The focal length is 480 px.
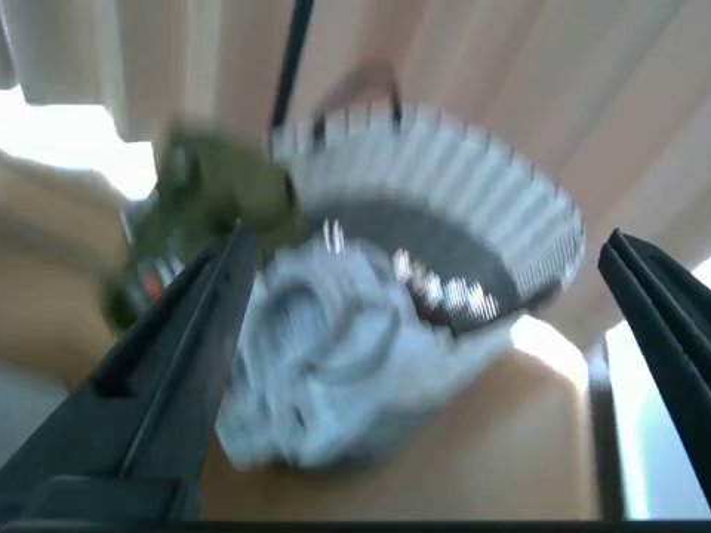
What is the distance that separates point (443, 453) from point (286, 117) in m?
0.656

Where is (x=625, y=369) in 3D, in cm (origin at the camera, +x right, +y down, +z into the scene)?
(59.1, 22.5, 100.4)

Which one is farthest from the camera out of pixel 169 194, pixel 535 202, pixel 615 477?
pixel 615 477

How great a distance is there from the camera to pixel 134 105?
954 mm

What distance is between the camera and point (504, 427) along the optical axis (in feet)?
3.162

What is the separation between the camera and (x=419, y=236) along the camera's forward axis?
0.801 metres

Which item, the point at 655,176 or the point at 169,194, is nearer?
the point at 169,194

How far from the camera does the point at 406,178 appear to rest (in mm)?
724

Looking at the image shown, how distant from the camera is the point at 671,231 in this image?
0.842 metres

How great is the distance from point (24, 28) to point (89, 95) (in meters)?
0.138

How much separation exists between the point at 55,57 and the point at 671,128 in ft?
3.583

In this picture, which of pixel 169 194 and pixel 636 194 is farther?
pixel 636 194

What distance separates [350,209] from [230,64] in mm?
339

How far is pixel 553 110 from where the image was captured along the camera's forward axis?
2.466ft

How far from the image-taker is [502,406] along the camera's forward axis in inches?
39.01

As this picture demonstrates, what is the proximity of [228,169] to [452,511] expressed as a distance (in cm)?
69.7

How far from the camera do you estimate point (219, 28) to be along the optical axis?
2.553ft

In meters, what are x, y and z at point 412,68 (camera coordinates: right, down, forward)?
(0.092, -0.317, 0.765)

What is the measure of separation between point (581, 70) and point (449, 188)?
0.267 m

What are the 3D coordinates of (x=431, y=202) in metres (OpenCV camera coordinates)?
(0.122, -0.102, 0.755)

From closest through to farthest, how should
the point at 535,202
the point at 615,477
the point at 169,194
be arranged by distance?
the point at 169,194
the point at 535,202
the point at 615,477

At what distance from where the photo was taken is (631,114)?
0.722m

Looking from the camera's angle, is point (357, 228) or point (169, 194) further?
point (357, 228)
